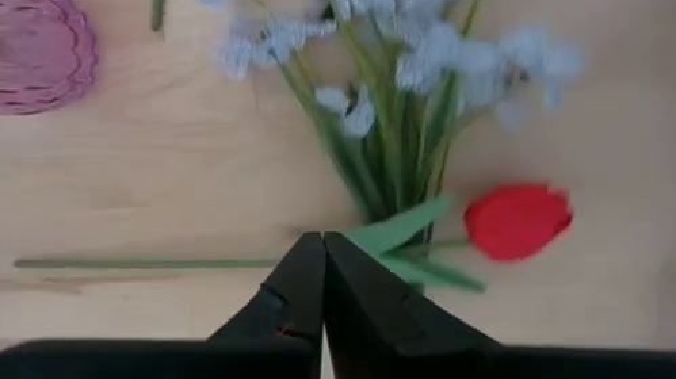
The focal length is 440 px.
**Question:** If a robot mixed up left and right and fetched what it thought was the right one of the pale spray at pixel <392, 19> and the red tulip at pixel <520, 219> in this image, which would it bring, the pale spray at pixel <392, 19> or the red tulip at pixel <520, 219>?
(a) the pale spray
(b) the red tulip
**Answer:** (a) the pale spray

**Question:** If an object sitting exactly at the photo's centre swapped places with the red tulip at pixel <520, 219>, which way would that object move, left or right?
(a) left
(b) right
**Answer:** (b) right

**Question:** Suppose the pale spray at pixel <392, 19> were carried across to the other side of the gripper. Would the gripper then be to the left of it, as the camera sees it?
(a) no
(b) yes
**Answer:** (a) no

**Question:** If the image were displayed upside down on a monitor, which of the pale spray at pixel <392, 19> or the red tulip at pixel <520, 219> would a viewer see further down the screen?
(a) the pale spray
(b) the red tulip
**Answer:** (a) the pale spray

